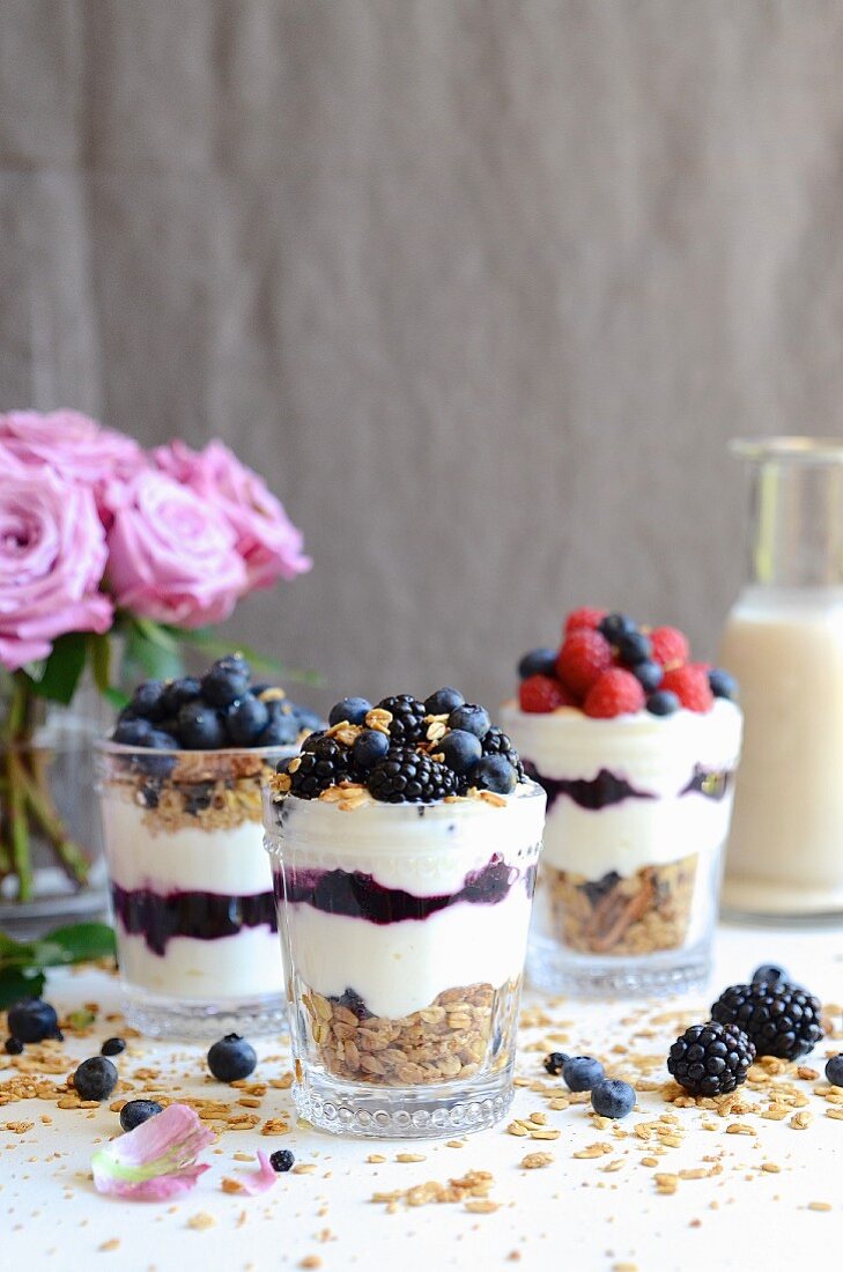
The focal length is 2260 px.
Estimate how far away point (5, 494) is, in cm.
76.5
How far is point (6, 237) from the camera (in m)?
0.95
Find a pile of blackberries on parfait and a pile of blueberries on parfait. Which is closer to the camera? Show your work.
Pile of blackberries on parfait: at (405, 752), depth ≈ 62.6 cm
Pile of blueberries on parfait: at (212, 712), depth ≈ 71.1 cm
Comparison: 62.6 < 71.1
Closer: pile of blackberries on parfait
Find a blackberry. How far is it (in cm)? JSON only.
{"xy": [774, 1017], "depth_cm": 68.3}
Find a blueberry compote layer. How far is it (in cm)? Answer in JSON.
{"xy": [394, 900], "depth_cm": 62.2}
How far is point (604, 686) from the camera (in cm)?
73.8
